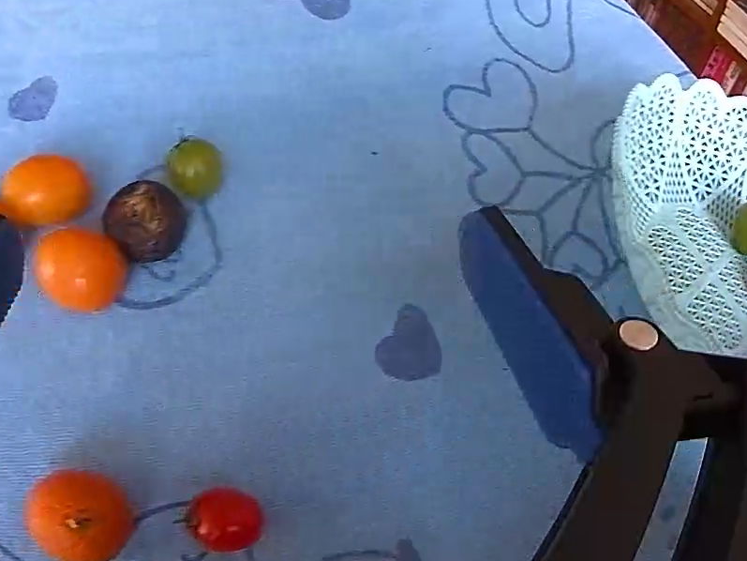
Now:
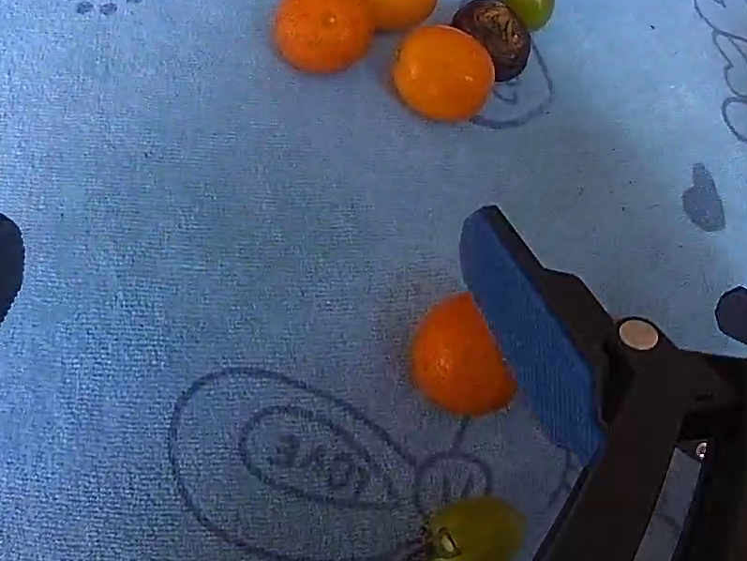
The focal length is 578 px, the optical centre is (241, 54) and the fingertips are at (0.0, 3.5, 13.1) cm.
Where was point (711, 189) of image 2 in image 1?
[424, 329]
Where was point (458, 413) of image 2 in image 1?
out of view
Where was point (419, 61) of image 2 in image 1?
[52, 262]
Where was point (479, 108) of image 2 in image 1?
[120, 295]
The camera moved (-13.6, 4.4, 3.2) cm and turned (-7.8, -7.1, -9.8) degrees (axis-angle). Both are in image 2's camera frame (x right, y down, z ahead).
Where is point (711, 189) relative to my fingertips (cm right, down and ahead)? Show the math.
Same point in image 1: (424, 329)
Lens distortion: too large to triangulate
Depth by eye ≈ 20.7 cm
Right of the camera ≈ 23.0 cm
Down from the camera ≈ 6.6 cm
From the fingertips = (right, down, depth) − fingertips = (23.0, 6.6, 20.7) − (0.0, 3.5, 13.1) = (23.0, 3.1, 7.6) cm
If I closed now, would that point be between the fingertips? no
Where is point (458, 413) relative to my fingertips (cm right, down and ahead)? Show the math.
Same point in image 1: out of view, so can't triangulate
Depth by eye ≈ 13.9 cm
Right of the camera ≈ 6.5 cm
Down from the camera ≈ 10.7 cm
From the fingertips = (right, down, depth) − fingertips = (6.5, 10.7, 13.9) − (0.0, 3.5, 13.1) = (6.5, 7.2, 0.8) cm
If I closed now, would that point be between the fingertips? no
